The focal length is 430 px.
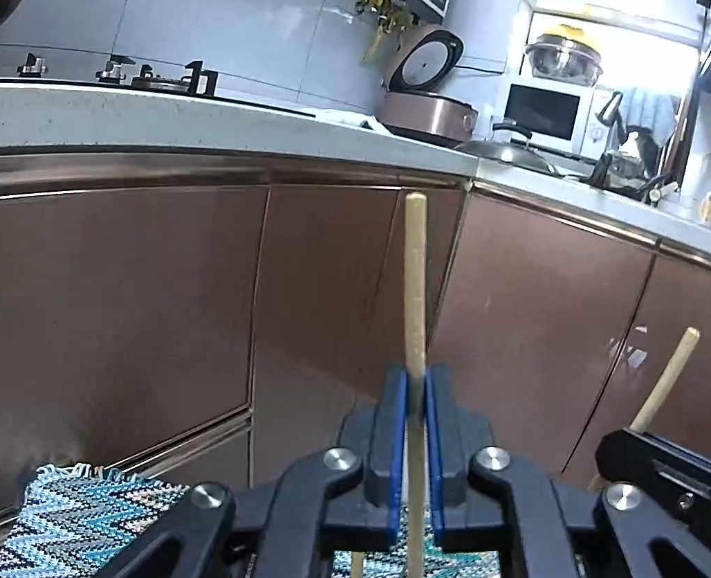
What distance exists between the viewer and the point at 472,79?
4.590 ft

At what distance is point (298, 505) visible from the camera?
0.234 ft

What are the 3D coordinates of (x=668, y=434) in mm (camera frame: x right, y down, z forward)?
(707, 356, 746)

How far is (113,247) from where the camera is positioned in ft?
1.09

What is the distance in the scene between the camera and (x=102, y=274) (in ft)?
1.09

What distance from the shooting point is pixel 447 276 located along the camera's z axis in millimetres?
1003

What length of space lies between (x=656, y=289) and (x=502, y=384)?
1.418 feet

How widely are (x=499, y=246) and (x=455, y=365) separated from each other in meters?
0.32

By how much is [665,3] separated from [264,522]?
173.1 centimetres

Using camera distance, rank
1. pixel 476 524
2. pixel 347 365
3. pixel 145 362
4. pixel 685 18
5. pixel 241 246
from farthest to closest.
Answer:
pixel 685 18
pixel 347 365
pixel 241 246
pixel 145 362
pixel 476 524

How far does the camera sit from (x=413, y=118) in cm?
127.0

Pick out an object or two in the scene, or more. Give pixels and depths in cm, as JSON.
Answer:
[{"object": "upright wooden chopstick", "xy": [415, 282], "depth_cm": 12.9}]

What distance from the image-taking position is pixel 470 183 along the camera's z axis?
36.38 inches

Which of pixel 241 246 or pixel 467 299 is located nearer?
pixel 241 246

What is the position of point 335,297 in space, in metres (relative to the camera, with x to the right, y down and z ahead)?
(-0.031, 0.013, 0.659)

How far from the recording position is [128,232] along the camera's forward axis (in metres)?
0.34

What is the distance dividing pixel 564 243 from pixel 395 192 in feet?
1.34
